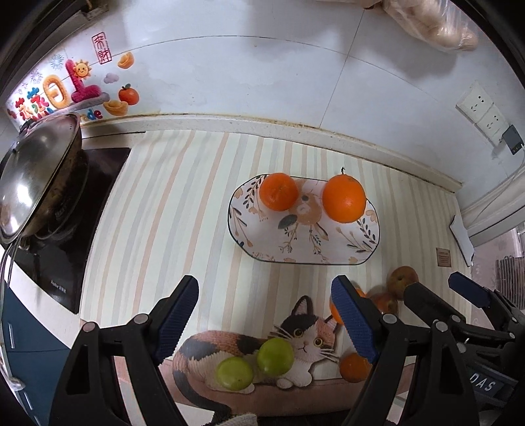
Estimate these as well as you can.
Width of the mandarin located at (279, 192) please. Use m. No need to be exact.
I'd put it at 0.06 m.

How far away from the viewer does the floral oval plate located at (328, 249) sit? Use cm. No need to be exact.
Its depth is about 34 cm.

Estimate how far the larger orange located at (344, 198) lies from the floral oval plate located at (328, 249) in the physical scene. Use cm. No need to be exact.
Estimated: 9 cm.

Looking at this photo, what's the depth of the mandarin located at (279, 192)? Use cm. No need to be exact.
Somewhere near 31 cm.

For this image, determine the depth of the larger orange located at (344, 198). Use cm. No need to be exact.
30 cm from the camera.

